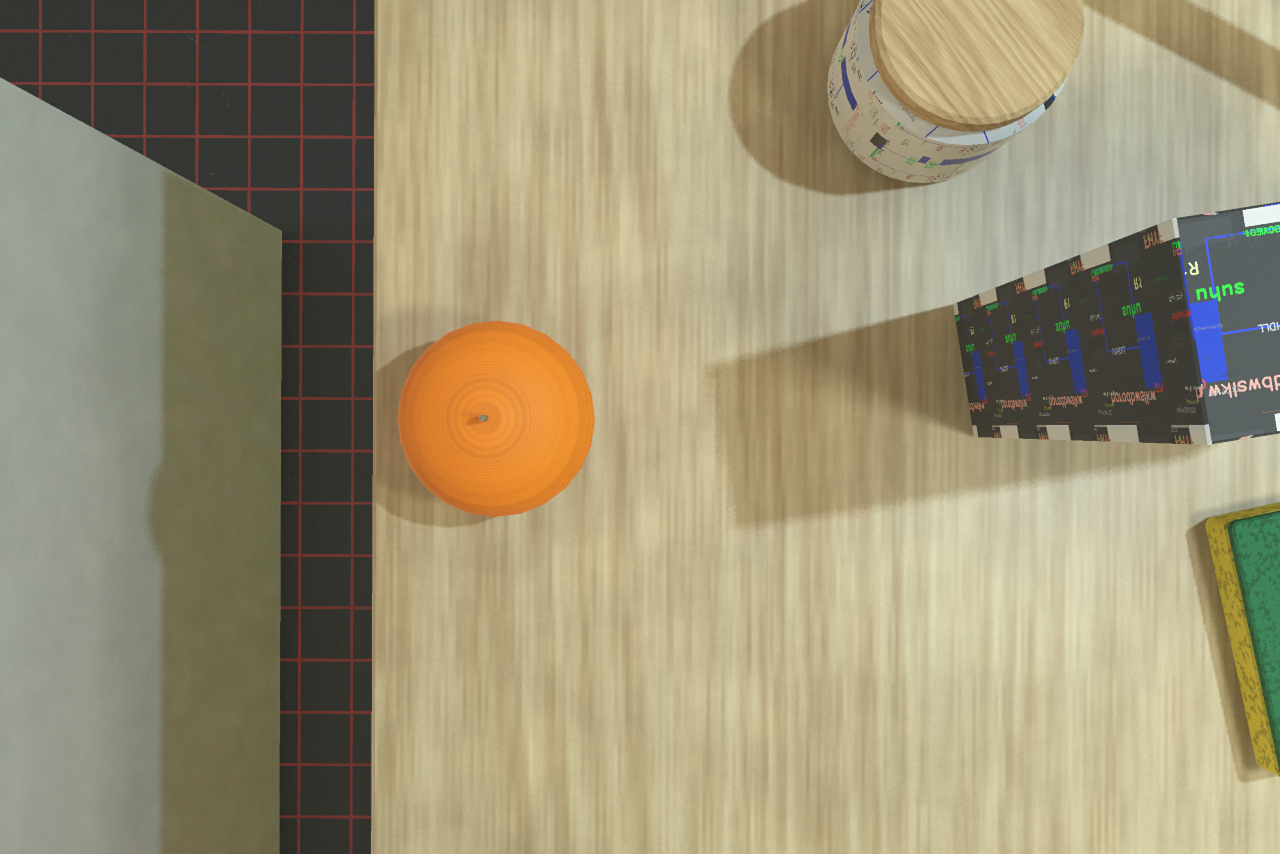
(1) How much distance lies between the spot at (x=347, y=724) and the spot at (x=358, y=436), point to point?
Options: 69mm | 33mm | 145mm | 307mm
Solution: 307mm
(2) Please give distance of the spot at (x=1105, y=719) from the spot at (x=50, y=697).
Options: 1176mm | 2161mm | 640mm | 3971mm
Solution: 640mm
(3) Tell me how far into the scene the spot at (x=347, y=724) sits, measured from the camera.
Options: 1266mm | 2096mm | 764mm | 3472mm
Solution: 1266mm
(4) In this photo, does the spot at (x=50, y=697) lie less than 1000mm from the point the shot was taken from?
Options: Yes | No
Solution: Yes
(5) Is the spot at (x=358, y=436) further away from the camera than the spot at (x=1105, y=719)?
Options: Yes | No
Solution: Yes
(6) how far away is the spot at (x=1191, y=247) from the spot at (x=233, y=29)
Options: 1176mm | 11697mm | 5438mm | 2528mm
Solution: 1176mm
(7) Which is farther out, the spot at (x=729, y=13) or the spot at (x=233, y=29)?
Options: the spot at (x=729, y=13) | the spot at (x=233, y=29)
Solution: the spot at (x=233, y=29)
